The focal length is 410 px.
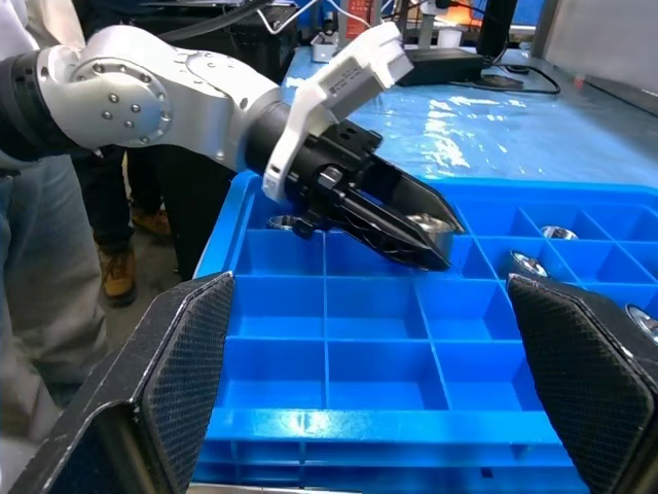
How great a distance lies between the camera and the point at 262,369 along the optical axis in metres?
0.220

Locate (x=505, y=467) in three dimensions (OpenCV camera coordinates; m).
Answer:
(0.077, 0.092, 0.169)

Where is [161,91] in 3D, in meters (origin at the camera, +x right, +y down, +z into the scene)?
(-0.089, -0.088, 0.221)

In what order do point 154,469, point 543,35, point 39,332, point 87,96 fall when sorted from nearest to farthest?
point 154,469 → point 87,96 → point 39,332 → point 543,35

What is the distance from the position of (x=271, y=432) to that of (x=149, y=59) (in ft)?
0.658

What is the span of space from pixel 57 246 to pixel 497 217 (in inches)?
25.58

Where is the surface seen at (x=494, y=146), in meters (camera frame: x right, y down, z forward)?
(0.245, -0.148, 0.574)

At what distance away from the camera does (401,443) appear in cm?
14.8

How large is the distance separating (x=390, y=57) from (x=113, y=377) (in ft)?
0.634

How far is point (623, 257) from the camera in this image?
290 millimetres

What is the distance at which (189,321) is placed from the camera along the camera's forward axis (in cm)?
7.4

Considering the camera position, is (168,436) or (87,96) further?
(87,96)

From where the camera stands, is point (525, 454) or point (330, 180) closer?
point (525, 454)

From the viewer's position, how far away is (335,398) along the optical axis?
216mm

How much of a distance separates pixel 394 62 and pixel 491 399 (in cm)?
18.4

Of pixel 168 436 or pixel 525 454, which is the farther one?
pixel 525 454

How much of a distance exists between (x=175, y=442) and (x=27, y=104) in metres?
0.241

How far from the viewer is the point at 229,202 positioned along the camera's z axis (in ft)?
0.918

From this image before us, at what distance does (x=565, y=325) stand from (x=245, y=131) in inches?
8.10

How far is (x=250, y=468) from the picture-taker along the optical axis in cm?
16.8

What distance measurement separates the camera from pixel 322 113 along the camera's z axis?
0.725ft

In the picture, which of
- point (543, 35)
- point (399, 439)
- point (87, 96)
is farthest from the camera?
point (543, 35)

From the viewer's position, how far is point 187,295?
81 millimetres
